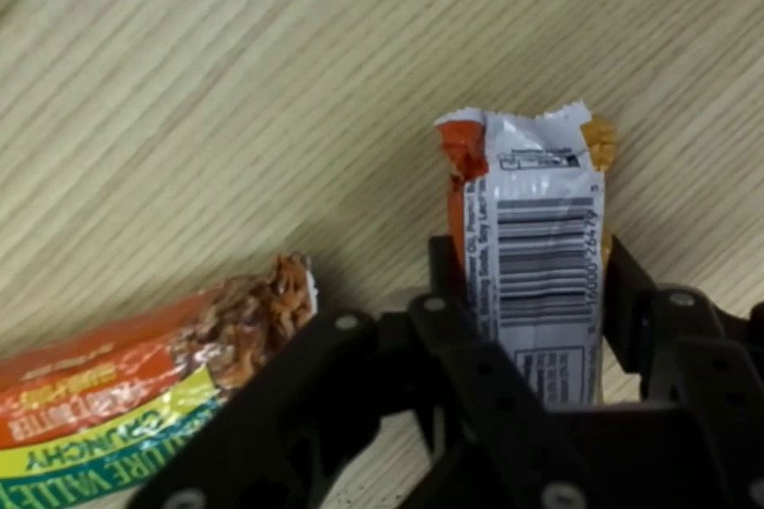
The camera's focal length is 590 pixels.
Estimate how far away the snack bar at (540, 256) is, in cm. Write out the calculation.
Physical span ~ 3.4 cm
Endpoints: (459, 260), (602, 253)
Apparent span = sqrt((602 - 459)**2 + (260 - 253)**2) = 143 px
Depth = focal length * physical span / apparent span = 590 * 3.4 / 143 = 14.0 cm
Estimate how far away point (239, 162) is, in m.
0.165
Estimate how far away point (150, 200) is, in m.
0.166
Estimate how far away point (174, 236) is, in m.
0.168
